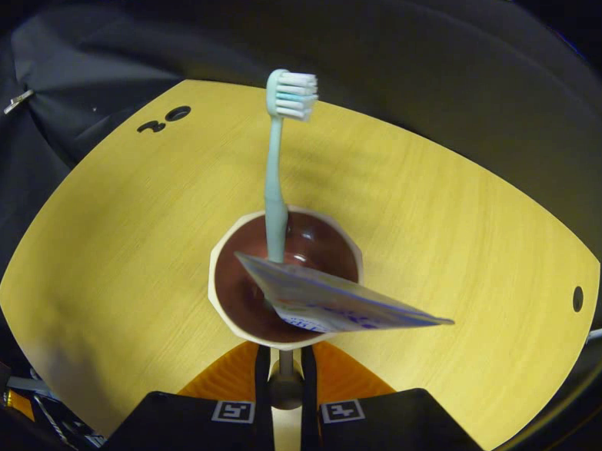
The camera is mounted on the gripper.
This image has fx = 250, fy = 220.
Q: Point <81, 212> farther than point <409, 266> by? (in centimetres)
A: ~4.6 cm
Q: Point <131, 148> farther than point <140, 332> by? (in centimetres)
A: ~16.7 cm
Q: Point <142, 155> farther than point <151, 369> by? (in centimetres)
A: ~17.7 cm
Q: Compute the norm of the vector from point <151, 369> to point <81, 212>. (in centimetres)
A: ~32.1 cm
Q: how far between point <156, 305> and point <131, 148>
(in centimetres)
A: ~35.5 cm
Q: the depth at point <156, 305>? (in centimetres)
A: ~23.1 cm
